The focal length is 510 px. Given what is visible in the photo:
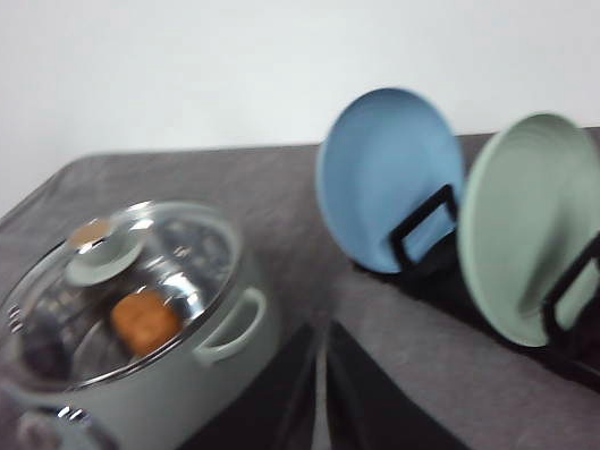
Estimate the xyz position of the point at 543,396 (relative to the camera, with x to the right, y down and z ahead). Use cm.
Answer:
(20.4, 14.3, 42.7)

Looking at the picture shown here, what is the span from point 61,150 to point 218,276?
29.86 inches

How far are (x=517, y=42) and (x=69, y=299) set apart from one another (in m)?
0.625

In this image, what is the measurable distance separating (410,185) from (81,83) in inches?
28.15

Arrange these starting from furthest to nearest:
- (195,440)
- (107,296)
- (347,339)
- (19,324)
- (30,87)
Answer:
(30,87) → (107,296) → (19,324) → (347,339) → (195,440)

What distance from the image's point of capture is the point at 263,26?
0.785 meters

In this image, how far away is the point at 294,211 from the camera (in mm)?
740

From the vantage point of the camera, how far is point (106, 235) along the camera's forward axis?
1.467ft

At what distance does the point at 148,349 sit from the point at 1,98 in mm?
870

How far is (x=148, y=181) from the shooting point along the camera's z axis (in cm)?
94.0

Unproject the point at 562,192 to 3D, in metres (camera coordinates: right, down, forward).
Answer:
(0.247, -0.031, 0.476)

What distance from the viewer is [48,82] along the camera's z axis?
3.353ft

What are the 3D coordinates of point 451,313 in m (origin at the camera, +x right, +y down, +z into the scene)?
(0.154, 0.090, 0.518)

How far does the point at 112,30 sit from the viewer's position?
2.919 feet

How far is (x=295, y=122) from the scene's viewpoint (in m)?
0.879

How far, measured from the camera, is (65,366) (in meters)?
0.501

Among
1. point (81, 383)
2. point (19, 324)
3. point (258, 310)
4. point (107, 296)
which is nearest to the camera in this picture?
point (81, 383)

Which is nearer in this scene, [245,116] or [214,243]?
[214,243]

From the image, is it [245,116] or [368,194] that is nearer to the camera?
[368,194]

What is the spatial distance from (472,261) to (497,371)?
0.129 m

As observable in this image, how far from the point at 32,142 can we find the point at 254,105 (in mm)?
580

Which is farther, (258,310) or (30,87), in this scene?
(30,87)

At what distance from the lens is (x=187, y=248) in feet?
1.842
